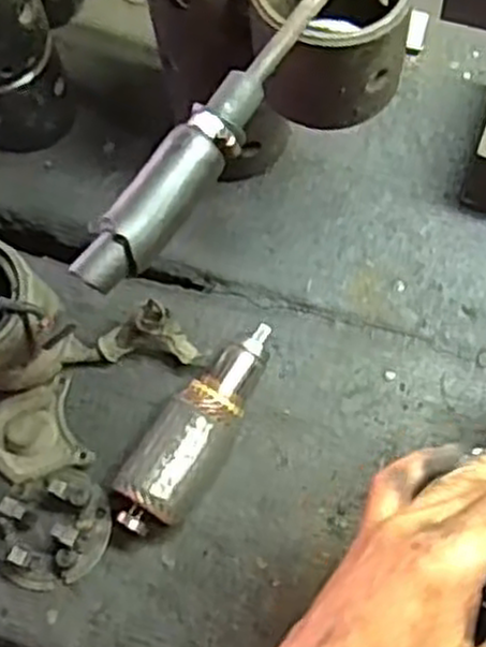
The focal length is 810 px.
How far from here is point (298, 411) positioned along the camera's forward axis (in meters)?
0.59

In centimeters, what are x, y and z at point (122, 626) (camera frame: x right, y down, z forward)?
(-7.7, 19.9, 54.9)

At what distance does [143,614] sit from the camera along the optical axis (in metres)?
0.55

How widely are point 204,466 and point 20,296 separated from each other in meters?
0.16

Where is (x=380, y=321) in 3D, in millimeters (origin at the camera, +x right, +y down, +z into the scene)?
(104, -2, 601)

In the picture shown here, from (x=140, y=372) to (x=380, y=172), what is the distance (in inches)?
9.67

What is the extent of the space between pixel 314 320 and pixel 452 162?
0.17 metres

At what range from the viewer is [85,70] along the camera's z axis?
0.69 meters

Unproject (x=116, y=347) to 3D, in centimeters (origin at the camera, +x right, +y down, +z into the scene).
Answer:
(-9.0, 1.7, 60.0)

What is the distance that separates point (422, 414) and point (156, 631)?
0.759ft

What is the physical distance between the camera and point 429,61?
2.206 ft

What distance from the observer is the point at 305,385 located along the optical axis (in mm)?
593

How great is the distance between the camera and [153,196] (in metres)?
0.38

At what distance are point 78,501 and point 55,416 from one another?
0.07 meters

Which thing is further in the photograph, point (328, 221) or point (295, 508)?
point (328, 221)

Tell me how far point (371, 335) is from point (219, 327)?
11.4 cm

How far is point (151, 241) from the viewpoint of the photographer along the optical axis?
1.238 ft

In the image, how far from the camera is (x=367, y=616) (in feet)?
0.99

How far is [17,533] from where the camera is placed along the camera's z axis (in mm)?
573
